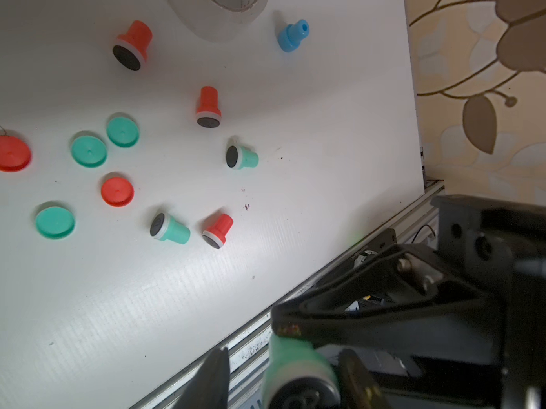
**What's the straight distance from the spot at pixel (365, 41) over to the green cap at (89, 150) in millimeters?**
410

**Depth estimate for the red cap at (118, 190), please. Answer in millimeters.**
257

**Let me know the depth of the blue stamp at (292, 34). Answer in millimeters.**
322

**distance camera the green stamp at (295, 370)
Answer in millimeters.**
82

